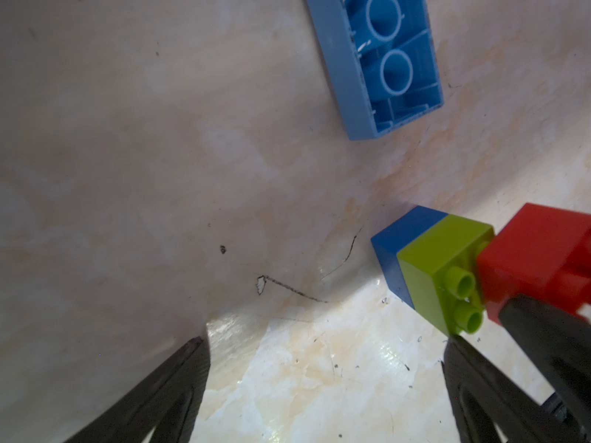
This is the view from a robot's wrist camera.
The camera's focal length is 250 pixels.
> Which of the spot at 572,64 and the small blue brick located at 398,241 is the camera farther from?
The spot at 572,64 is further.
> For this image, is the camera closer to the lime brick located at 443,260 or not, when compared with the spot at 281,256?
Yes
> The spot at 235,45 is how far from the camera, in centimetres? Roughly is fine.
Somewhere near 8 cm.
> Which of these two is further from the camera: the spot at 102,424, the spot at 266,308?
The farther one is the spot at 266,308.
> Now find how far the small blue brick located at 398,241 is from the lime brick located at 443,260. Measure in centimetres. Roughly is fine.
About 2 cm, straight-line.
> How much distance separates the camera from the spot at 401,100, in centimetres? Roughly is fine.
Roughly 9 cm from the viewpoint.
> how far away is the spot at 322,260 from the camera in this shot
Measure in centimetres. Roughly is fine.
About 11 cm from the camera.
